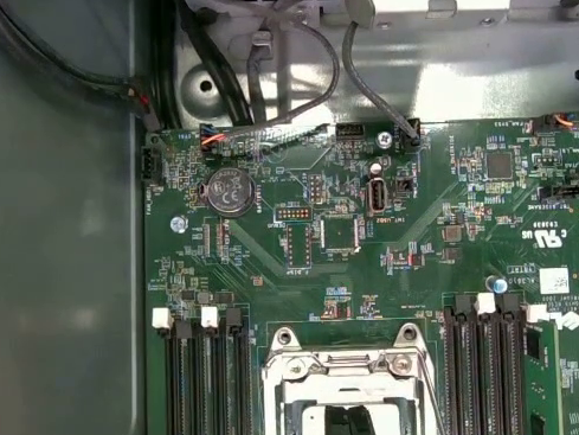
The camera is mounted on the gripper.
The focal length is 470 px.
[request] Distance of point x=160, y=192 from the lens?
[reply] 21.9 cm.
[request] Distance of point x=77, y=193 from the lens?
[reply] 16.7 cm.
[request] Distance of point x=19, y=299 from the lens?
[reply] 13.3 cm.
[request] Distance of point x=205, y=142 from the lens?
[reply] 20.0 cm.
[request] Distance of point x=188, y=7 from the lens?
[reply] 23.5 cm.
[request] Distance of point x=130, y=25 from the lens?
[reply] 21.7 cm.
